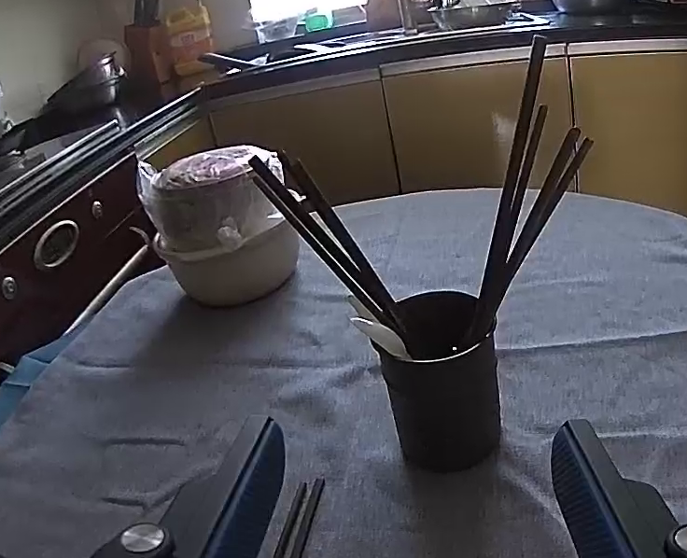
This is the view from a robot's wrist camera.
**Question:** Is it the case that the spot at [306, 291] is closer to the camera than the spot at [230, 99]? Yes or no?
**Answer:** yes

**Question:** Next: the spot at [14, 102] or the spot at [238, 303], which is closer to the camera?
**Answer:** spot at [238, 303]

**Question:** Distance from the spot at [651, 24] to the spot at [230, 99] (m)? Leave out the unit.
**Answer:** 0.996

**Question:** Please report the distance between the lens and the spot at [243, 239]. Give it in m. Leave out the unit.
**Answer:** 0.598

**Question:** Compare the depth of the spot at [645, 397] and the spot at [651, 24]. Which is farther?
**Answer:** spot at [651, 24]

